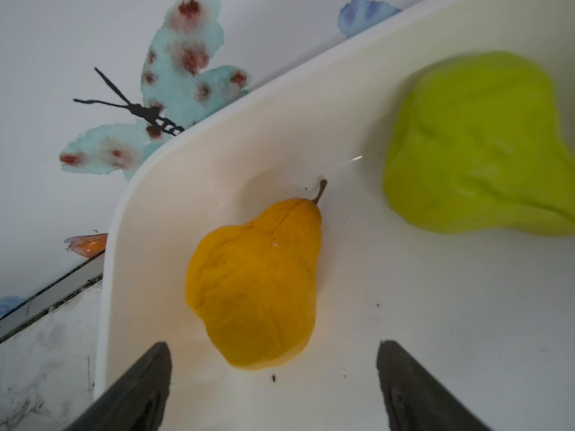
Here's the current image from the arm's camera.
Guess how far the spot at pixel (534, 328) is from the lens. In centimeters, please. Approximately 12.3 centimeters
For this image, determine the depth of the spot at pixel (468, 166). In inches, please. Approximately 4.0 inches
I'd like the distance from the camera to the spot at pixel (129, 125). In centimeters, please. Approximately 16.8 centimeters
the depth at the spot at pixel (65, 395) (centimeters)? Approximately 19.9 centimeters
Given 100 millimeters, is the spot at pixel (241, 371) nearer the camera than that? No
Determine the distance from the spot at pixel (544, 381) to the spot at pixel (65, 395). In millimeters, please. Approximately 314 millimeters
